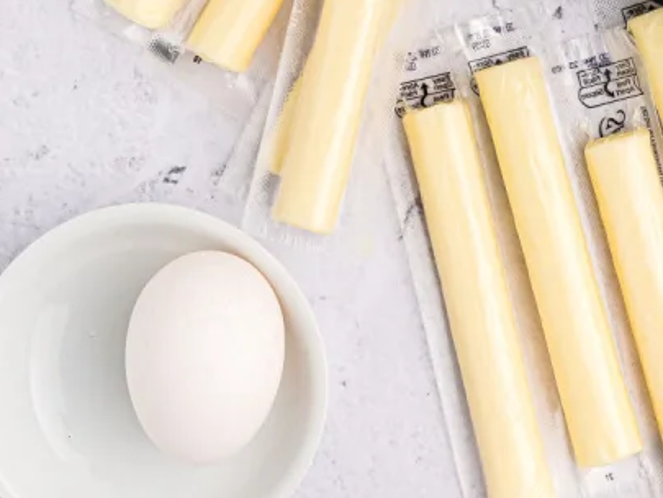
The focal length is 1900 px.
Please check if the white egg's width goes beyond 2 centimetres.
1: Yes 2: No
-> 1
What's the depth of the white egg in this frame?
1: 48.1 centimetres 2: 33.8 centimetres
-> 1
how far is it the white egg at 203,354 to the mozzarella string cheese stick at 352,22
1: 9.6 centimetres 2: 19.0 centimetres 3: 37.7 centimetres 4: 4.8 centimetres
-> 1
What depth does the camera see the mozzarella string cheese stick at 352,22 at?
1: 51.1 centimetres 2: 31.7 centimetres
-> 1
